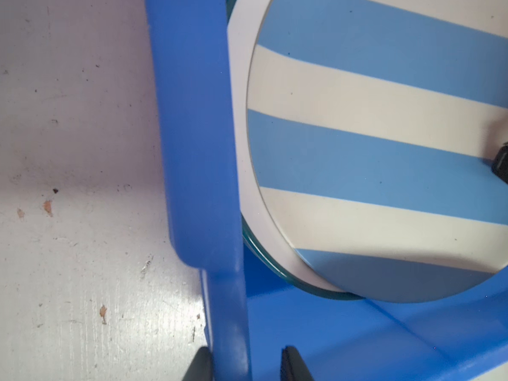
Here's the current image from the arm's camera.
Would the blue-white striped plate at pixel (406, 60) have to move leftward in the picture to reach its centre?
[a] yes [b] no
Answer: [a] yes
Pulling the blue-white striped plate at pixel (406, 60) toward the side edge of the photo it's closest to: left or right?
[a] left [b] right
Answer: [b] right
If this photo were printed mirror-reversed across a two-page spread, which page would the bin at pixel (386, 354) be on, right or left?
[a] right [b] left
Answer: [b] left
